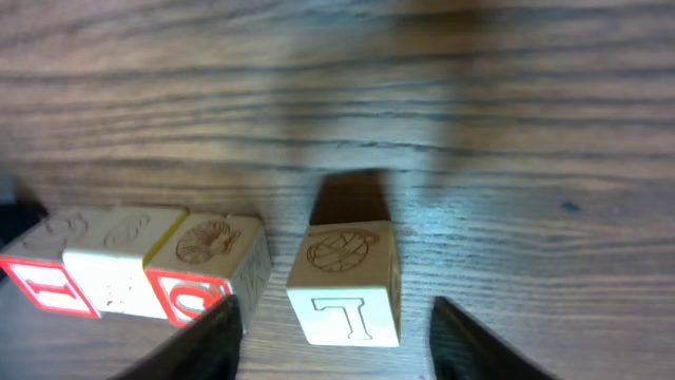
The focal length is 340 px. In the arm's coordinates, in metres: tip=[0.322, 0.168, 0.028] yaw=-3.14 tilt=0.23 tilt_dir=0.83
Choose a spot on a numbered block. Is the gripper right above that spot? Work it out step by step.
Numbered block: at (343, 286)
Spot straight below the gripper: (336, 301)
Error right in the image ≈ 0.001 m
Error up in the image ≈ 0.005 m
Image right, in the arm's axes = (cos(yaw), sin(yaw)) = (cos(-3.14), sin(-3.14)) = (-1.000, -0.002)
Image up, in the arm's axes = (-sin(yaw), cos(yaw)) = (0.002, -1.000)
Move = error right × image right + error up × image up = 0.001 × (-1.000, -0.002) + 0.005 × (0.002, -1.000) = (-0.001, -0.005) m
New position = tip + move = (0.322, 0.168) + (-0.001, -0.005) = (0.321, 0.163) m
Distance to move = √((-0.001)² + (-0.005)²) = 0.005 m
Lined up (within 0.02 m)? 0.005 < 0.02, so yes
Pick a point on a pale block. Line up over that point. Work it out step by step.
Pale block: at (107, 259)
Spot straight below the gripper: (336, 301)
Error right in the image ≈ -0.077 m
Error up in the image ≈ 0.001 m
Image right, in the arm's axes = (cos(yaw), sin(yaw)) = (cos(-3.14), sin(-3.14)) = (-1.000, -0.002)
Image up, in the arm's axes = (-sin(yaw), cos(yaw)) = (0.002, -1.000)
Move = error right × image right + error up × image up = -0.077 × (-1.000, -0.002) + 0.001 × (0.002, -1.000) = (0.077, -0.001) m
New position = tip + move = (0.322, 0.168) + (0.077, -0.001) = (0.399, 0.167) m
Distance to move = √(0.077² + (-0.001)²) = 0.077 m
Lined up to begin with (within 0.02 m)? 0.077 ≥ 0.02, so no
